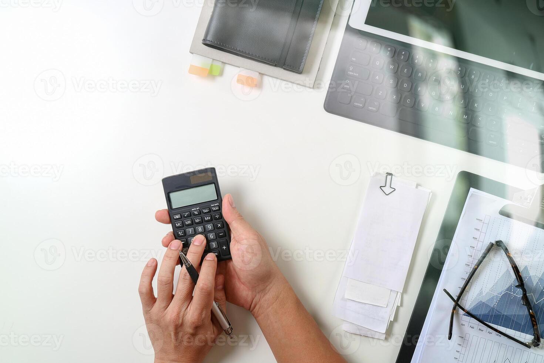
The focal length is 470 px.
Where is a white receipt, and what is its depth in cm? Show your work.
Location: (386, 234)
Edge pixels: (371, 284), (402, 183)
Size in the image = √((402 - 371)² + (284 - 183)²) = 106 px
Actual size ≈ 13.7 cm
Distance from the camera = focal length · actual size / size in the image = 470 · 13.7 / 106 = 60.7 cm
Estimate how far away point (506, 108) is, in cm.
60.2
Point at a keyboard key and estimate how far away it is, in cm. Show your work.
Location: (432, 122)
Edge pixels: (399, 112), (466, 132)
Size in the image = √((466 - 399)² + (132 - 112)²) = 70 px
Actual size ≈ 9.1 cm
Distance from the camera = focal length · actual size / size in the image = 470 · 9.1 / 70 = 61.1 cm
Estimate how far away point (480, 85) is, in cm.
60.2
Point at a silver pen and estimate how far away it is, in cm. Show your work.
Location: (214, 305)
Edge pixels: (179, 251), (234, 337)
Size in the image = √((234 - 179)² + (337 - 251)²) = 102 px
Actual size ≈ 12.5 cm
Distance from the camera = focal length · actual size / size in the image = 470 · 12.5 / 102 = 57.6 cm
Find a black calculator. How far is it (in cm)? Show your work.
Location: (197, 211)
Edge pixels: (181, 174), (220, 260)
Size in the image = √((220 - 181)² + (260 - 174)²) = 94 px
Actual size ≈ 11.9 cm
Distance from the camera = focal length · actual size / size in the image = 470 · 11.9 / 94 = 59.5 cm
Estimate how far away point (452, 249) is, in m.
0.604
